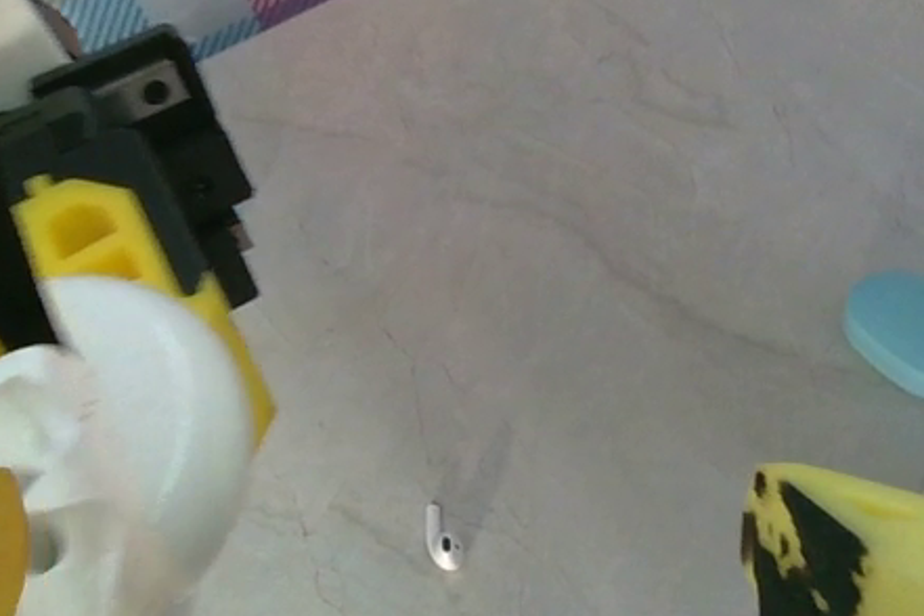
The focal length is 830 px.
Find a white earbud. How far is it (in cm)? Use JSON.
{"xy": [443, 543], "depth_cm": 36.0}
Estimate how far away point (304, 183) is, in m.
0.556
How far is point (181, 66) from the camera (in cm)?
17.9
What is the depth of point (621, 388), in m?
0.394
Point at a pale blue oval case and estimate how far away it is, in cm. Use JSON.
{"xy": [908, 323], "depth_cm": 35.1}
